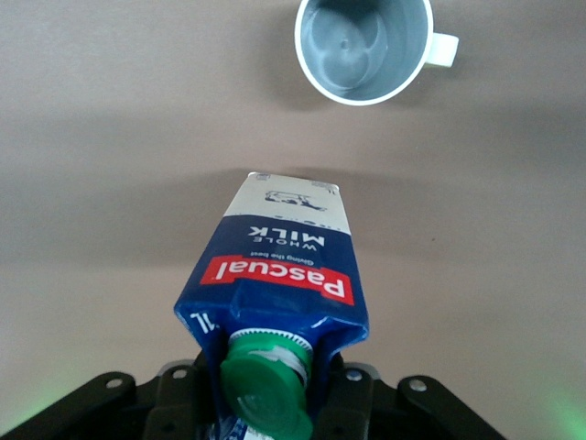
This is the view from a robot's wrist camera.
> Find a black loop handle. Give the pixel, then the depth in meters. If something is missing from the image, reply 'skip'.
skip
> checking depth order, the milk located at (279, 266) or point (438, 360) nearer the camera? If something is missing from the image, reply 'skip'.
milk located at (279, 266)
> From the camera, how far is point (369, 302)? In meters, please.
0.404
